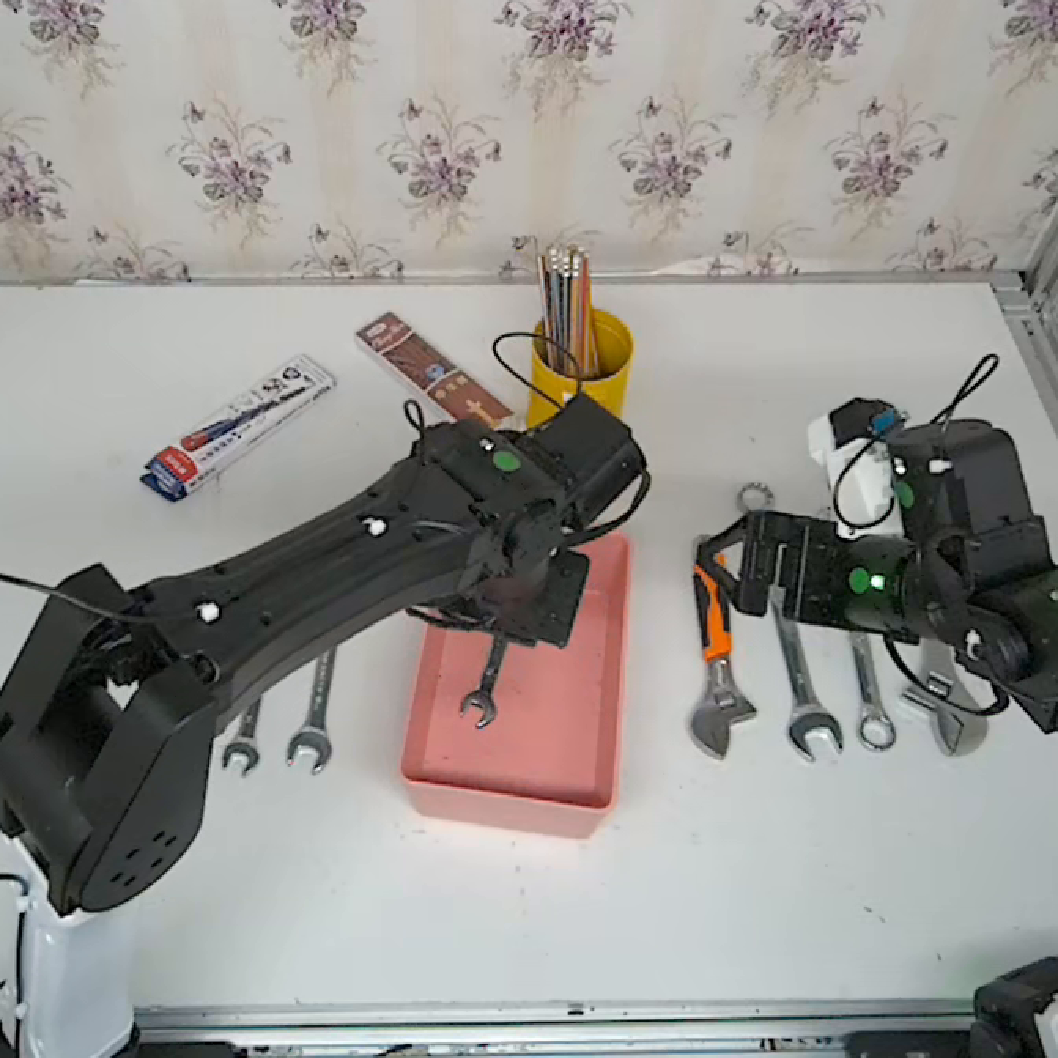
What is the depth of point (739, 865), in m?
0.850
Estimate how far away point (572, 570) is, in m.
0.775
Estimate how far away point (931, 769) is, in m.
0.901
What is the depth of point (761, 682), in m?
0.938
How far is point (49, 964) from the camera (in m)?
0.555
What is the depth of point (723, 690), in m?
0.930
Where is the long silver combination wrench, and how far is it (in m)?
(814, 717), 0.919 m
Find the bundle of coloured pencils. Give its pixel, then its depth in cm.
(570, 285), 101.5 cm
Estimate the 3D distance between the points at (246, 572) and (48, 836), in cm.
13.7
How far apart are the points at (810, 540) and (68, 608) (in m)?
0.443
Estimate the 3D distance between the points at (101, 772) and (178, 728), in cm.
4.7
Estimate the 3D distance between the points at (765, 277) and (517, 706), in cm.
58.8
